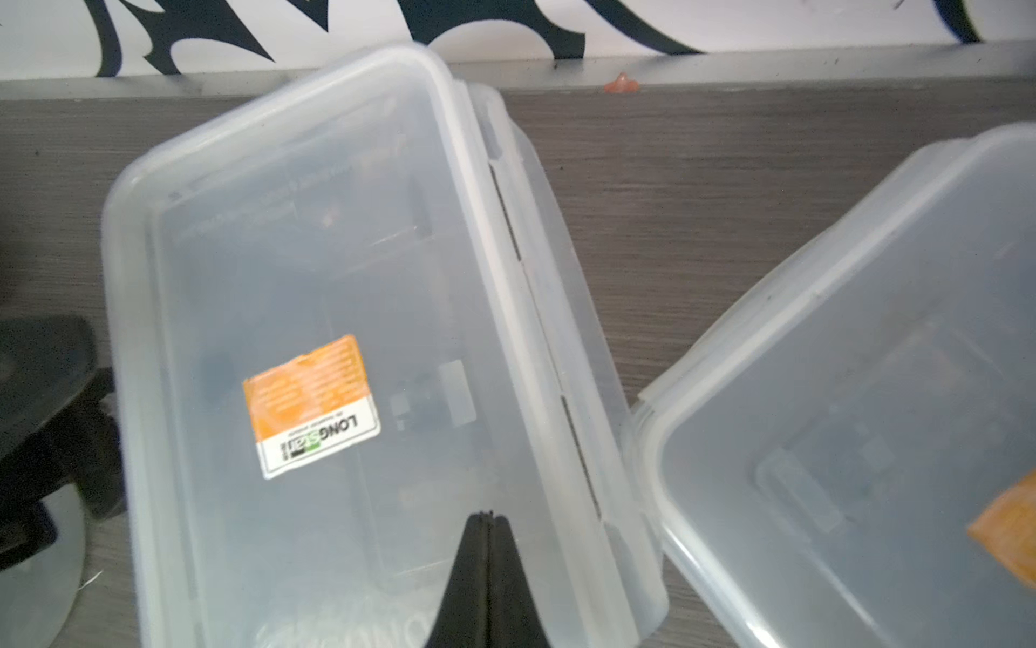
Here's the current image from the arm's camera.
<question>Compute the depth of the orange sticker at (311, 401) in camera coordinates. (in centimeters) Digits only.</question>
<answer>13.5</answer>
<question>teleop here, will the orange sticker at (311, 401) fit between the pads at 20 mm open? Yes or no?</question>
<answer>No</answer>
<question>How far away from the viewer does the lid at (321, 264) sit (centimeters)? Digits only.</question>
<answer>14.3</answer>
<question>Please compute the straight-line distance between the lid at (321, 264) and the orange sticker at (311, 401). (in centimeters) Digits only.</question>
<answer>4.9</answer>
